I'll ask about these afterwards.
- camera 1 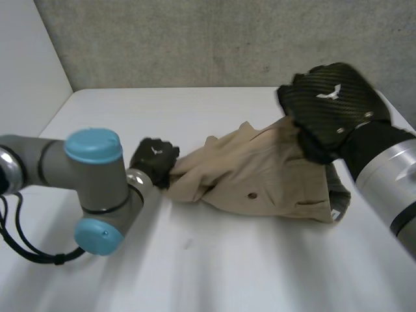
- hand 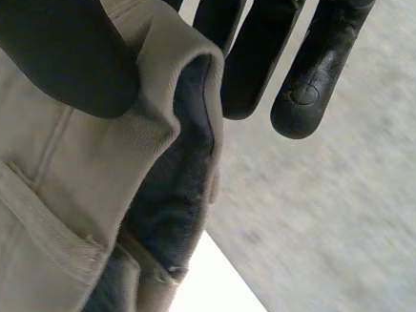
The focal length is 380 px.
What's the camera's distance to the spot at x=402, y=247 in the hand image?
roughly 682mm
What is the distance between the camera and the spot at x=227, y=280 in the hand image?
roughly 728mm
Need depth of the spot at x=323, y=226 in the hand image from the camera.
roughly 726mm
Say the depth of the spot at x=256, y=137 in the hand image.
roughly 766mm
